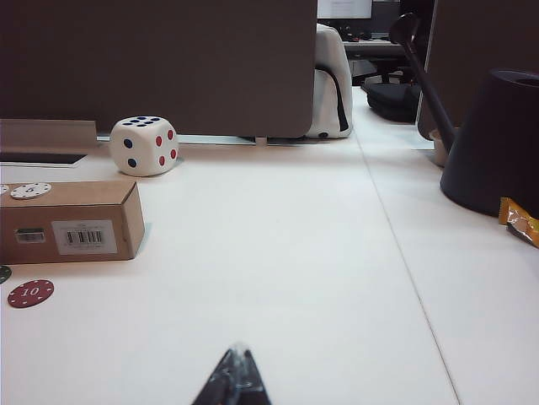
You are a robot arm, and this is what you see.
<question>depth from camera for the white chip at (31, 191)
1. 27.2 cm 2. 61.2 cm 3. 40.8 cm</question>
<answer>3. 40.8 cm</answer>
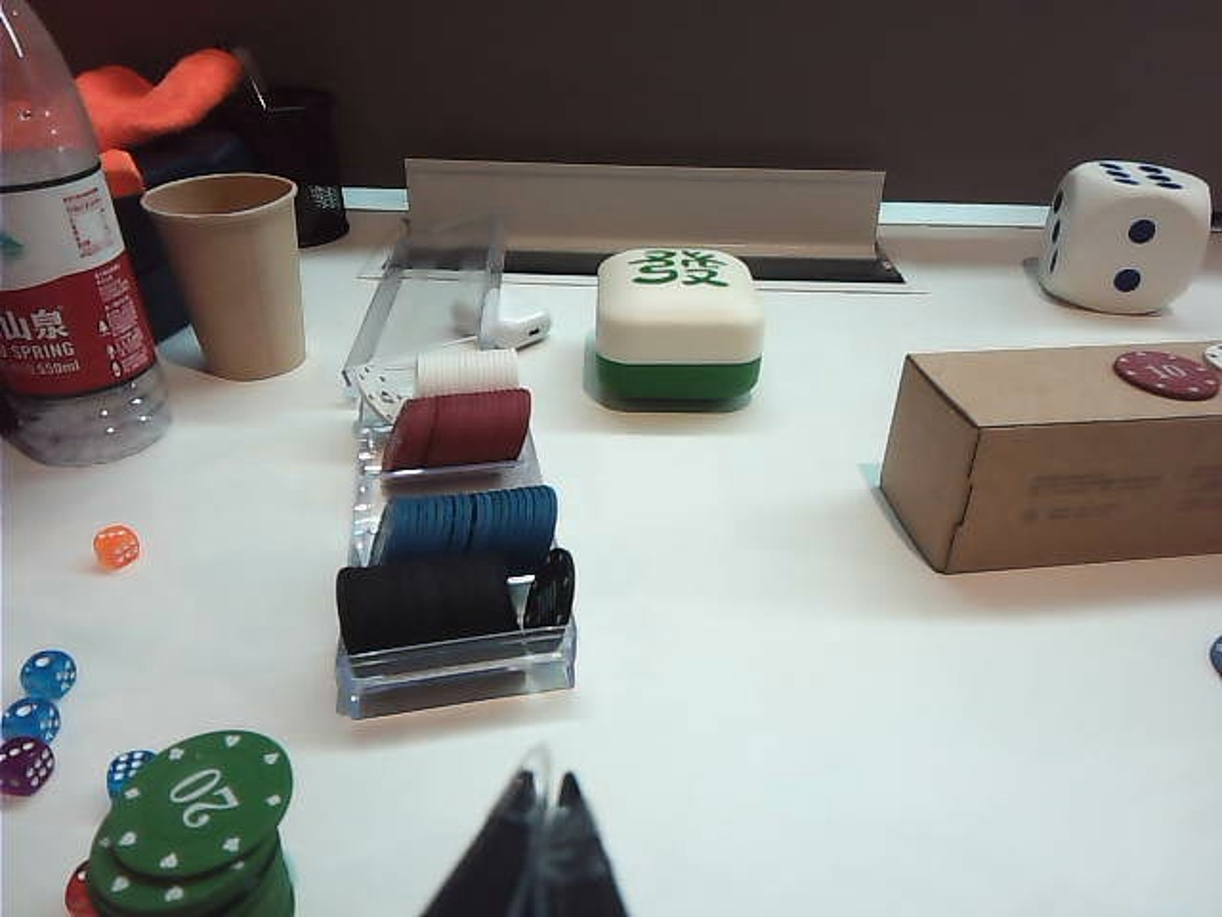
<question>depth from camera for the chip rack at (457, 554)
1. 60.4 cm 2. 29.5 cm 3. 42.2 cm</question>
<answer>2. 29.5 cm</answer>
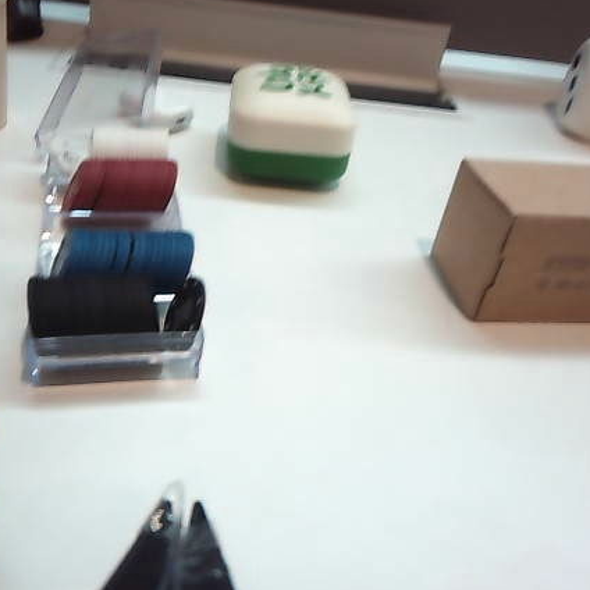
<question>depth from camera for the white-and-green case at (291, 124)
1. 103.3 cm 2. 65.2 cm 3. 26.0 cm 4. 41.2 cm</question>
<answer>4. 41.2 cm</answer>
